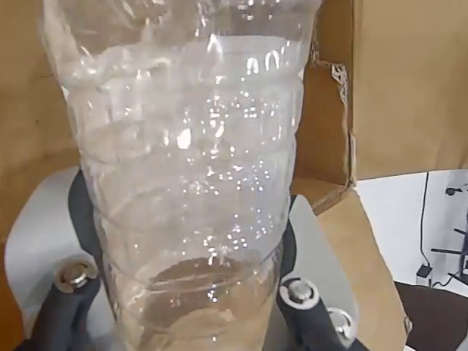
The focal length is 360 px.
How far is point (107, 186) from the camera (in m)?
0.10
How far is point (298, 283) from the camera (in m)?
0.09
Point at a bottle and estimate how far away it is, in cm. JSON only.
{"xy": [151, 32], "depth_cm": 7.9}
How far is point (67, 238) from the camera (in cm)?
9.9
